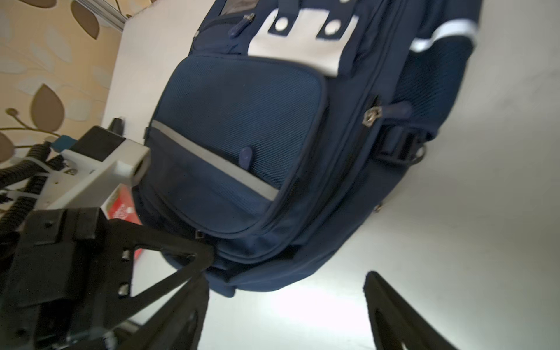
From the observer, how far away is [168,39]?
47.4cm

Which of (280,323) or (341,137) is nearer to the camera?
(341,137)

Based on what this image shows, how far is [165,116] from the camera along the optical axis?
24.0 centimetres

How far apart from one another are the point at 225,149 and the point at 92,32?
751 millimetres

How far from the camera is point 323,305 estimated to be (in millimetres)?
216

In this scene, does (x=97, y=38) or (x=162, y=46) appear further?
(x=97, y=38)

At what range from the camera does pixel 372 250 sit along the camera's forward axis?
8.12 inches

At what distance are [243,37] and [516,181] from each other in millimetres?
299

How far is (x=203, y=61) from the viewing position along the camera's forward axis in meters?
0.23

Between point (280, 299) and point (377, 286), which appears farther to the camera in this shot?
point (280, 299)

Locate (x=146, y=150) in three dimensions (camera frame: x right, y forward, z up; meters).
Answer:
(-0.137, 0.191, 0.018)

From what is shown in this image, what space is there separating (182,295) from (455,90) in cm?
23.9

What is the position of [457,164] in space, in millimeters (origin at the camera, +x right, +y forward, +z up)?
(165, 189, 5)

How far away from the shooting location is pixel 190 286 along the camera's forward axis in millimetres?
86

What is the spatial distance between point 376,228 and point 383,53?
0.16 meters

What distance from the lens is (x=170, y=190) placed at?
0.676 feet

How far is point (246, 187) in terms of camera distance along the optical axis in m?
0.16
